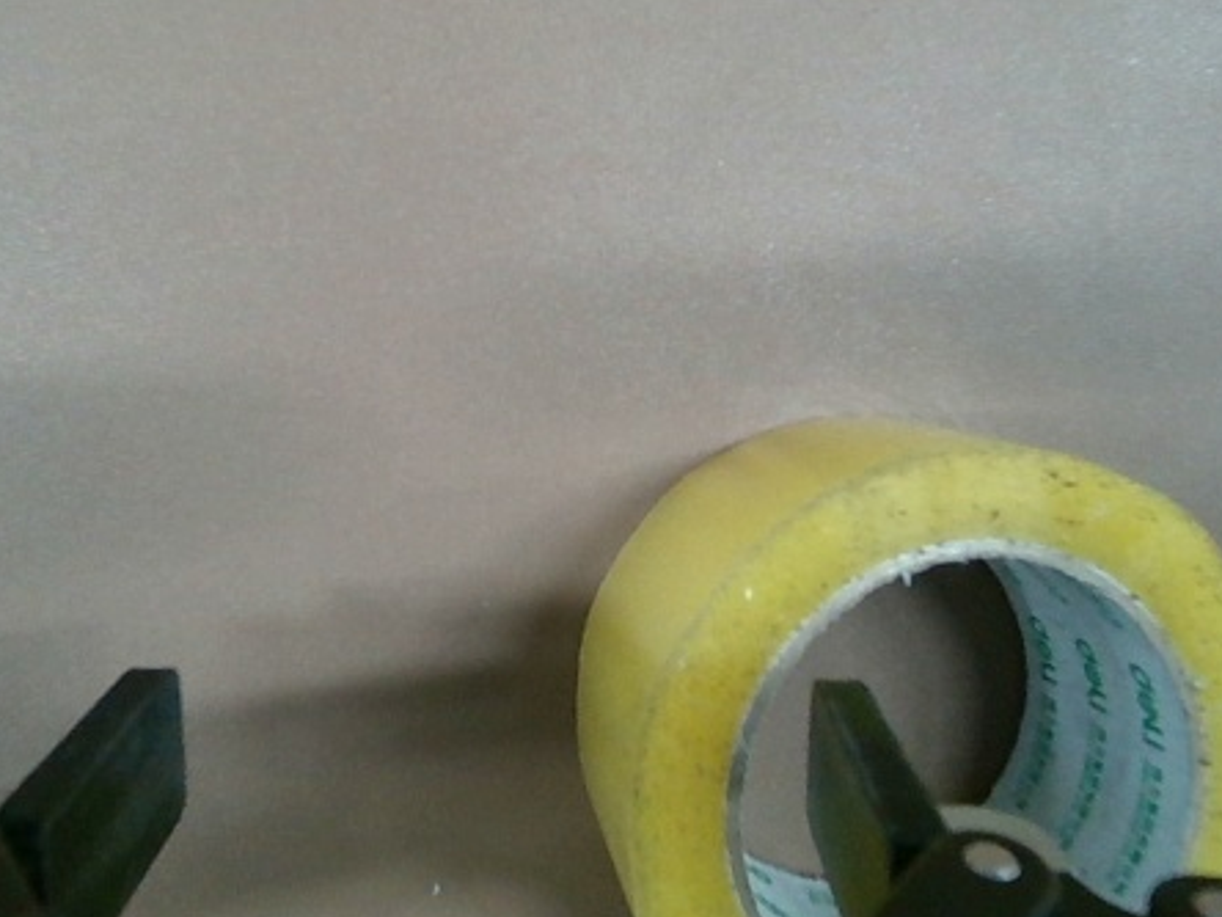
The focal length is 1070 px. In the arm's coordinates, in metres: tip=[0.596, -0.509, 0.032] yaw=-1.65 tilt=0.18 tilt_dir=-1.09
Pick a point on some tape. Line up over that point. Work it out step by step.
Tape: pixel (1151, 764)
Going straight down, the gripper lands at: (482, 670)
Error right in the picture: about 0.107 m
Error up in the picture: about -0.011 m
Picture right, in the arm's axes = (cos(yaw), sin(yaw)) = (cos(-1.65), sin(-1.65)) = (-0.079, -0.997)
Picture up, in the arm's axes = (-sin(yaw), cos(yaw)) = (0.997, -0.079)
Move = error right * picture right + error up * picture up = 0.107 * (-0.079, -0.997) + (-0.011) * (0.997, -0.079) = (-0.019, -0.106) m
Goal = tip + move = (0.596, -0.509) + (-0.019, -0.106) = (0.577, -0.615) m
Distance to move = sqrt((-0.019)^2 + (-0.106)^2) = 0.108 m
Lined up to begin with (within 0.02 m)? 0.108 >= 0.02, so no
